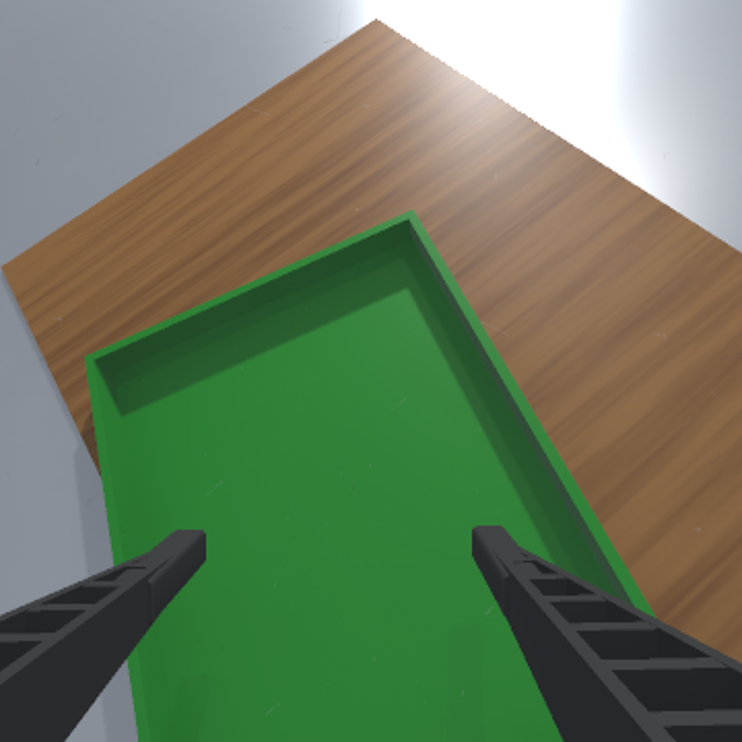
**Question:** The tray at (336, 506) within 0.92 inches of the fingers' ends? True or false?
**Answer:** False.

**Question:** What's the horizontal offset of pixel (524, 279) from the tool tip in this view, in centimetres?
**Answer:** Right by 7.8 centimetres.

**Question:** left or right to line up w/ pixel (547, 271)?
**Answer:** Right.

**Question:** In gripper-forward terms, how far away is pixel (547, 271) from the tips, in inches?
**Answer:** Around 2.9 inches.

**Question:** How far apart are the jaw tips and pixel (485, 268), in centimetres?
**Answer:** Around 14.2 centimetres.

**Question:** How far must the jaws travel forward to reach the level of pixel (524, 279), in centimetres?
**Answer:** Around 7.5 centimetres.

